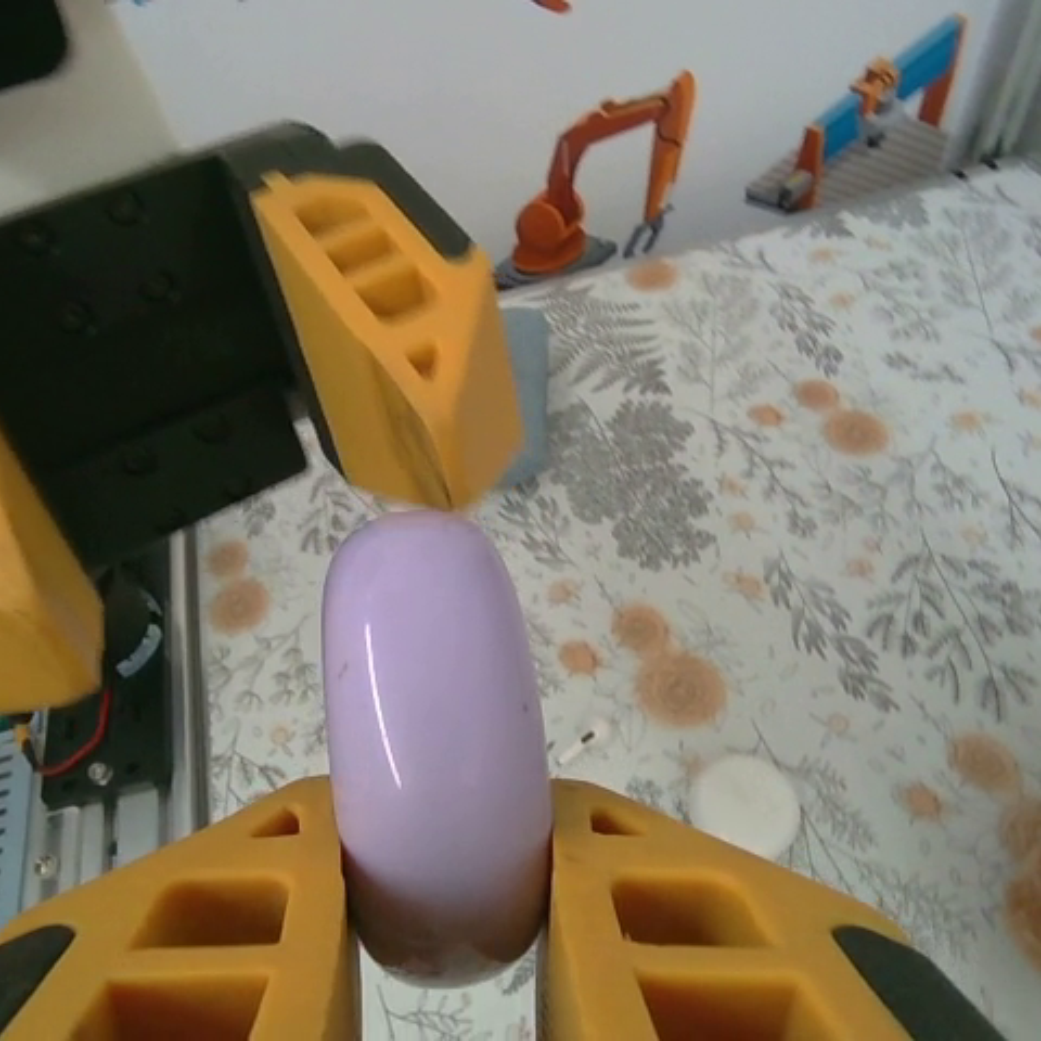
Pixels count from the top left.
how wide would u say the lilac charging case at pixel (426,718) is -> Something like 0.019m.
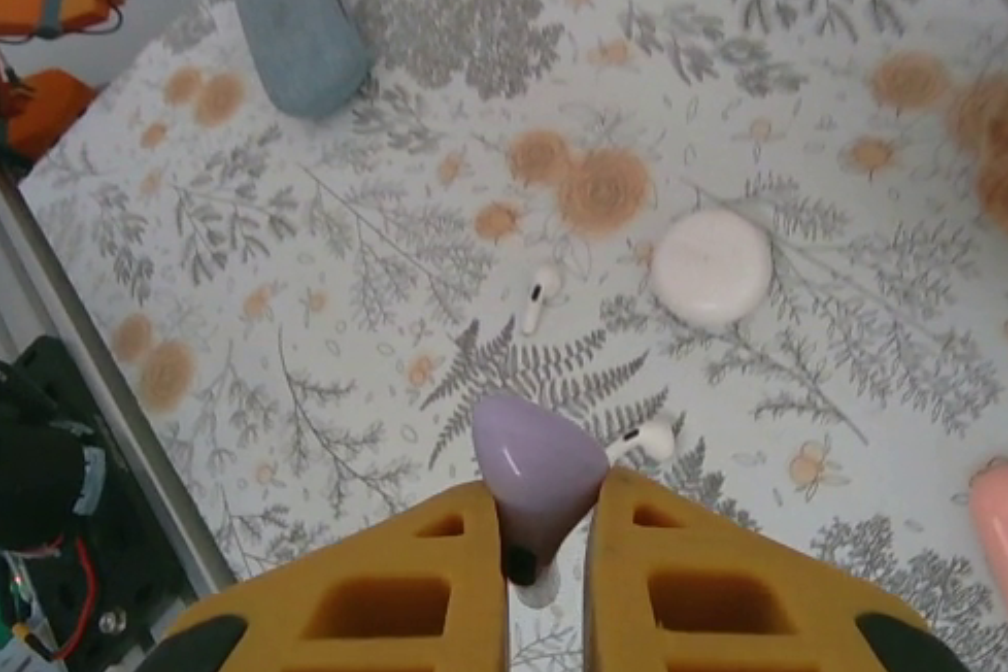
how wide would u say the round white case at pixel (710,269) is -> Something like 0.050m.
